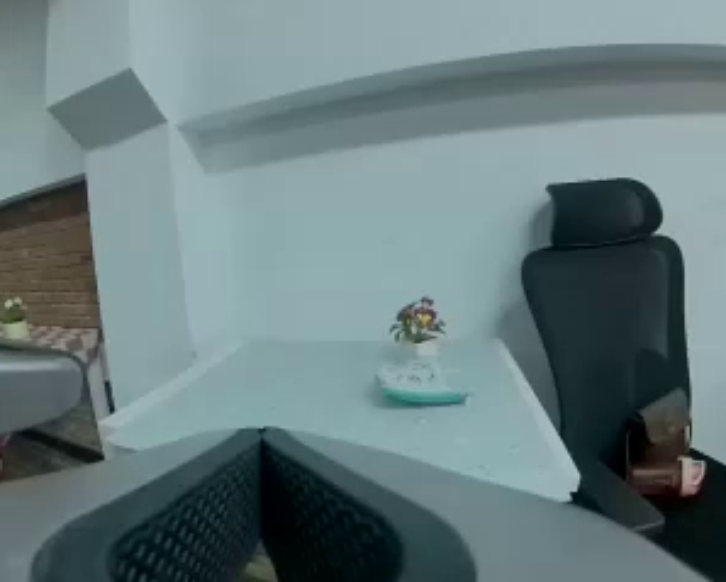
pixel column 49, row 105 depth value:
82 cm
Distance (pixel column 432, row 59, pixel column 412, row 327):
66 cm
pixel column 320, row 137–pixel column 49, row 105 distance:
92 cm
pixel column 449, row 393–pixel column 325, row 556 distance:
65 cm
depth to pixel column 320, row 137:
107 cm
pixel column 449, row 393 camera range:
69 cm
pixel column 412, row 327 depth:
86 cm
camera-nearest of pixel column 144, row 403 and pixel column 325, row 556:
pixel column 325, row 556
